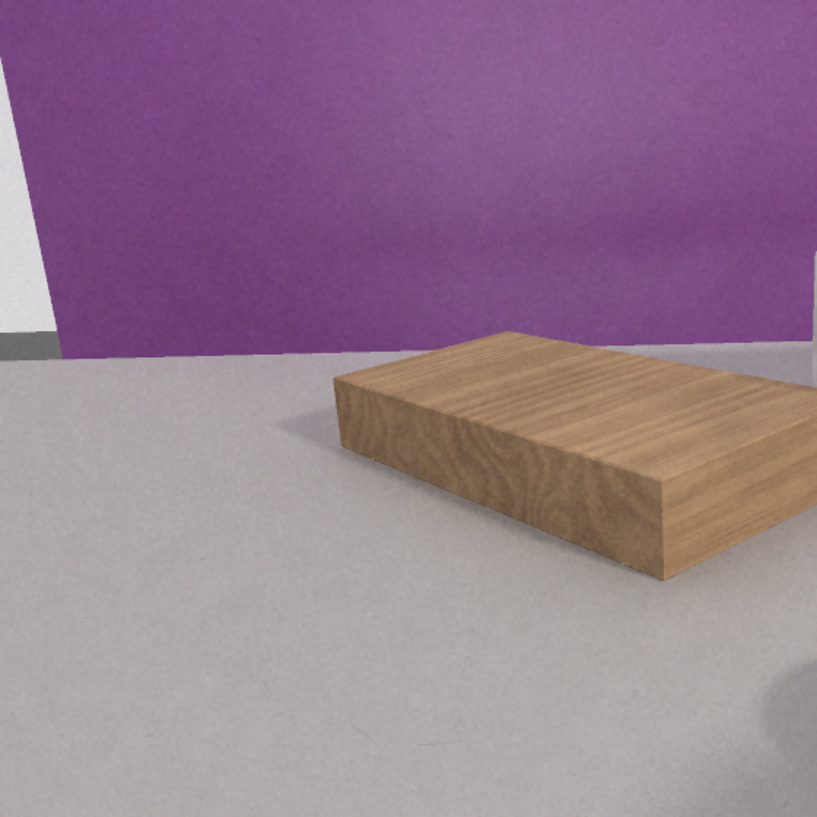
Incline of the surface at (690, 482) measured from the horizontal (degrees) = 90
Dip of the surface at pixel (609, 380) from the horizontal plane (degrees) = 0
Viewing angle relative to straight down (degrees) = 73
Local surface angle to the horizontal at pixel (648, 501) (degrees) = 90
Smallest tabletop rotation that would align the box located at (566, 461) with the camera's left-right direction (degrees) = 55
